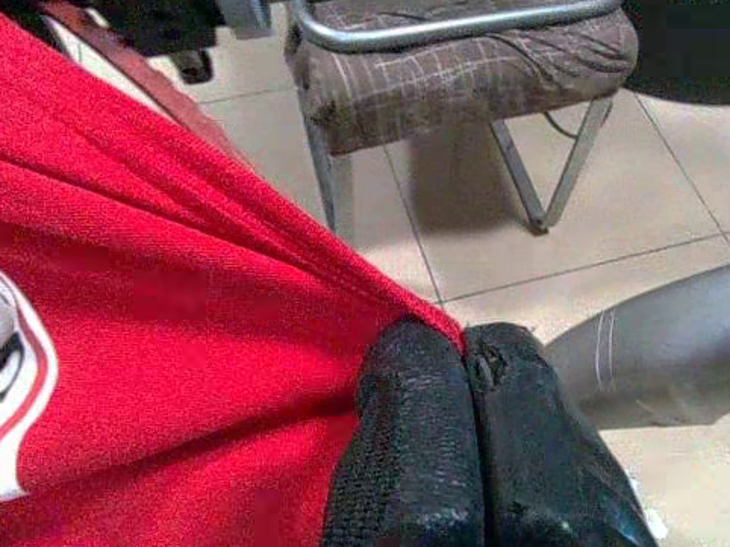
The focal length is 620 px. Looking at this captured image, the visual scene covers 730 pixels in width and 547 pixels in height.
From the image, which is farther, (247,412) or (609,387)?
(609,387)

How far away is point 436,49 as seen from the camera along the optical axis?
0.703m

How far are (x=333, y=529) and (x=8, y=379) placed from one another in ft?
0.350

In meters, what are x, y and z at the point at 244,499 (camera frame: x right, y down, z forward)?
(-0.022, 0.041, 0.111)

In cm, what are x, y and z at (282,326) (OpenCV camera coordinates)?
(-1.4, 0.9, 10.8)

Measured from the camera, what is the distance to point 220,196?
9.5 centimetres

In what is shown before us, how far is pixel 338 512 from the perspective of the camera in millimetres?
66

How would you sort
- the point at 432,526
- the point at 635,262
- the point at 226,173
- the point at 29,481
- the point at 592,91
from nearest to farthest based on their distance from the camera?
the point at 432,526
the point at 226,173
the point at 29,481
the point at 592,91
the point at 635,262

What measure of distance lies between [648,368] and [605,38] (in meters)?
0.480

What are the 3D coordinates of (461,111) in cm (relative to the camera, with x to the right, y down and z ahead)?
(11.7, -19.6, 74.6)

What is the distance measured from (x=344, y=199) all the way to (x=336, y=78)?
0.210m

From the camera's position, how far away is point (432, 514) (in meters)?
0.058

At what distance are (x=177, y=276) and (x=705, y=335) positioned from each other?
336 millimetres

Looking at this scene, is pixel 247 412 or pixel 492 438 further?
pixel 247 412

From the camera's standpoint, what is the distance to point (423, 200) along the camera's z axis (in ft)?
3.508

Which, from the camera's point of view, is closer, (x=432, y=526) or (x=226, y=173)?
(x=432, y=526)

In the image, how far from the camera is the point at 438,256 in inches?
40.21

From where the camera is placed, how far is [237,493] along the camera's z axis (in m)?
0.111

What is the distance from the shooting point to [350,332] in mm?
102

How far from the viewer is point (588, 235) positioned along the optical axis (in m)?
1.046

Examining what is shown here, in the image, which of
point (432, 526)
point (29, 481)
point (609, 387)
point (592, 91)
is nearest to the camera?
point (432, 526)

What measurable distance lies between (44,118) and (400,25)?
0.655 m

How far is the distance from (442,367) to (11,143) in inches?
2.94
